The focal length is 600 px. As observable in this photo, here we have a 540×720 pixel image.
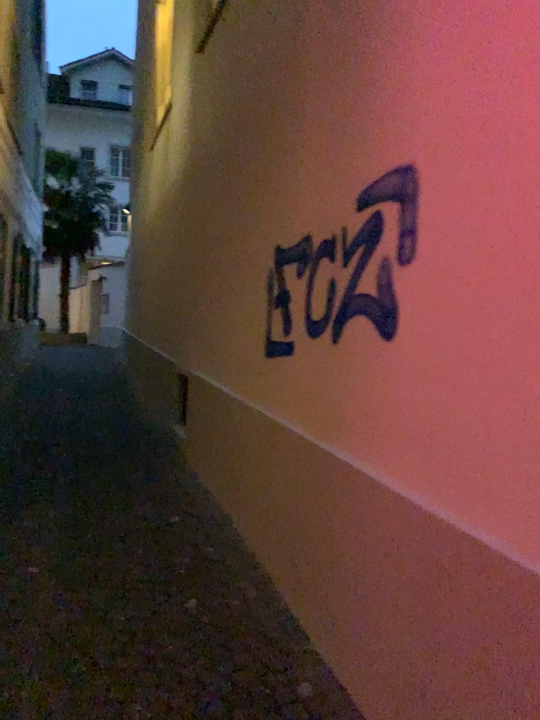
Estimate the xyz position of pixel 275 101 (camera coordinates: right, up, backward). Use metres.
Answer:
(0.04, 1.33, -3.18)

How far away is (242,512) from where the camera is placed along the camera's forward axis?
135 inches

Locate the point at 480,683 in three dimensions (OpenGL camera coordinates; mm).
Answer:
(500, -781, -1410)

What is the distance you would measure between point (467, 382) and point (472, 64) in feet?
2.73

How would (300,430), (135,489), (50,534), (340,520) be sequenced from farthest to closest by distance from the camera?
1. (135,489)
2. (50,534)
3. (300,430)
4. (340,520)

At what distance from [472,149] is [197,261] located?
3.56 m

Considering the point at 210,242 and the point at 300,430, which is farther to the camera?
the point at 210,242

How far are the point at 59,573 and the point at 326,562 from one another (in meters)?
1.43

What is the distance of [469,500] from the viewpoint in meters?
1.52

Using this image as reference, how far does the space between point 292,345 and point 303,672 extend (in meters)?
1.35

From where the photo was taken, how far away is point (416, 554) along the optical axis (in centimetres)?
169

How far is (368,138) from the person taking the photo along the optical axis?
2145 mm

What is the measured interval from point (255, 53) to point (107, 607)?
3.11m

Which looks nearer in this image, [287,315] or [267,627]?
[267,627]

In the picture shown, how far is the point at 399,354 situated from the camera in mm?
1902

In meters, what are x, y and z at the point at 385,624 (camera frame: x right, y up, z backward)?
(0.36, -0.84, -1.84)

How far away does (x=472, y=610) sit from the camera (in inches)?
56.8

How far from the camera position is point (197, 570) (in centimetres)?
296

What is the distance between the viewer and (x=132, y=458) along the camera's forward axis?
491 centimetres

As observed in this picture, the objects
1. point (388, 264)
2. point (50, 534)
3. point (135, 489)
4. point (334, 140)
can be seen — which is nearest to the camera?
point (388, 264)

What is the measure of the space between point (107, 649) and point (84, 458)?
2688mm

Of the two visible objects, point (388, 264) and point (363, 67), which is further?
point (363, 67)

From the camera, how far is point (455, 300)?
63.9 inches
